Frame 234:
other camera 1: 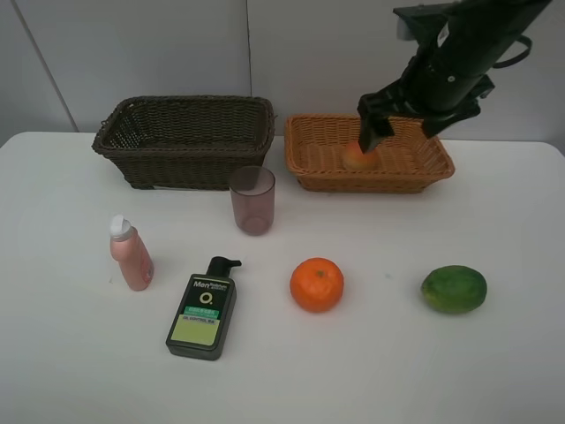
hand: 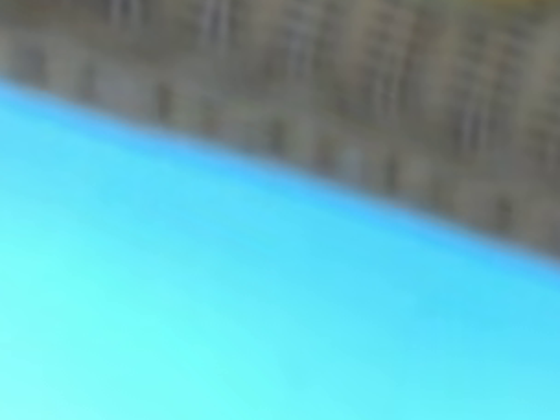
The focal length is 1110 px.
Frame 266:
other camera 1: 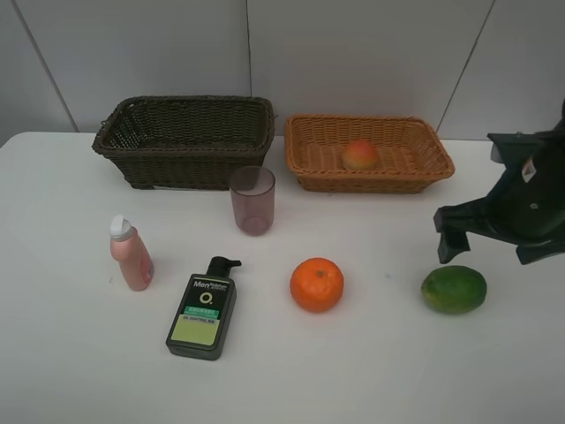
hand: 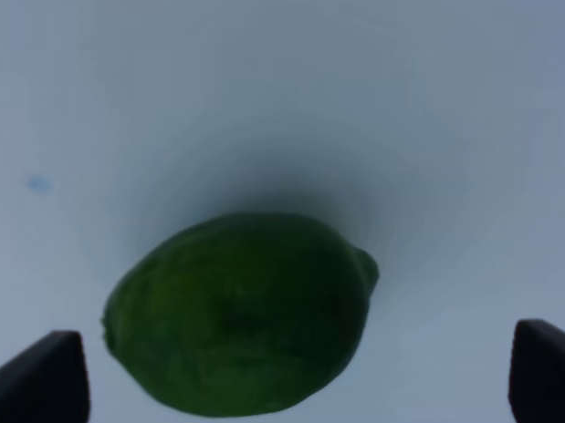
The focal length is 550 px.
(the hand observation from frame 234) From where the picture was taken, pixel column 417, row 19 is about 29.7 cm away.
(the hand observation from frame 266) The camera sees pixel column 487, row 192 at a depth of 21.3 cm.
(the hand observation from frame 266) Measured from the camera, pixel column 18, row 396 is 9.2 cm away.
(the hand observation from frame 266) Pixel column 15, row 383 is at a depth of 9.3 cm.
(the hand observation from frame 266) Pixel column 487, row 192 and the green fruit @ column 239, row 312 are 11.1 cm apart.
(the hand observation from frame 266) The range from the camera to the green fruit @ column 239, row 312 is 15.9 cm.
